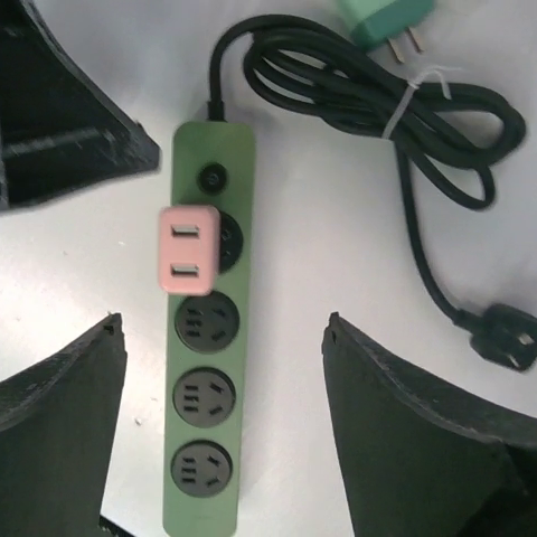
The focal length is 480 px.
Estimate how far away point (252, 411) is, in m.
0.310
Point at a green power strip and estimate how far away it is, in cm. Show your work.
Pixel: (214, 145)
Edge pixels: (167, 328), (246, 330)
Size in pixels = sqrt((246 - 167)**2 + (330 - 328)**2) = 79 px
Actual size ~ 4.4 cm
Distance = focal length * actual size / size in pixels = 480 * 4.4 / 79 = 26.7 cm
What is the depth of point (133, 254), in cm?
29.6
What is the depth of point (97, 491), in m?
0.115
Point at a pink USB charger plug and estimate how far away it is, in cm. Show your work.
Pixel: (188, 220)
Edge pixels: (188, 295), (190, 206)
Size in pixels = sqrt((190 - 188)**2 + (295 - 206)**2) = 89 px
Actual size ~ 4.1 cm
Distance = focal length * actual size / size in pixels = 480 * 4.1 / 89 = 22.1 cm
